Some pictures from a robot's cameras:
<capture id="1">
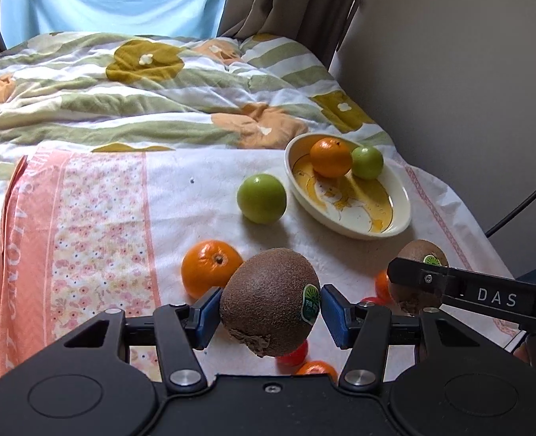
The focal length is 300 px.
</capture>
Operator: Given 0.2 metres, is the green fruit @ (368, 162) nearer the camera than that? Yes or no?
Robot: No
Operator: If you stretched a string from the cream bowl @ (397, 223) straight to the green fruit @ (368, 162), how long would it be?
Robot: 0.103 metres
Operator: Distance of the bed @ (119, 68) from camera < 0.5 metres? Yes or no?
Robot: No
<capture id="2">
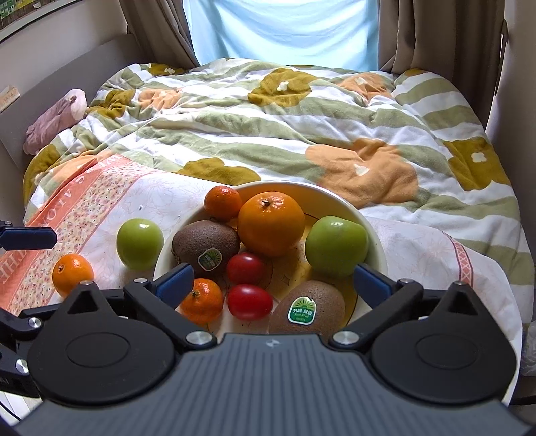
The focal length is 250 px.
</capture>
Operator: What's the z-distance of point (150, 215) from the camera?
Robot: 0.308 metres
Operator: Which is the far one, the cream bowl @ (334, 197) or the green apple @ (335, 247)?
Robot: The cream bowl
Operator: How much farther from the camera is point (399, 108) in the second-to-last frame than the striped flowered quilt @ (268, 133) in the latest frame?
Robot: 0.378 metres
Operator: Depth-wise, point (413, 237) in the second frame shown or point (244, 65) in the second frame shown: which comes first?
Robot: Point (413, 237) in the second frame shown
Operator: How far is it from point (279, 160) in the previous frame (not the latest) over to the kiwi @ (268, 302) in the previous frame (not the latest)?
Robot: 0.330 metres
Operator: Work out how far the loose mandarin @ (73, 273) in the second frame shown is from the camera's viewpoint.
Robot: 0.209 metres
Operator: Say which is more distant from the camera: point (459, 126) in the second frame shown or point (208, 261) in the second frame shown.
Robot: Point (459, 126) in the second frame shown
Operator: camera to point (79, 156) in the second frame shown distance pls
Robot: 0.805 metres
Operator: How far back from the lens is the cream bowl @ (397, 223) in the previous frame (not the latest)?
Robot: 0.389 metres
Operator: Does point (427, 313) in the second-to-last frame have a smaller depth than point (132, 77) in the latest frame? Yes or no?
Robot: Yes
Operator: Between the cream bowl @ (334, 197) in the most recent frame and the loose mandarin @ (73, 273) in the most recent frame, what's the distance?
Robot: 0.299 metres
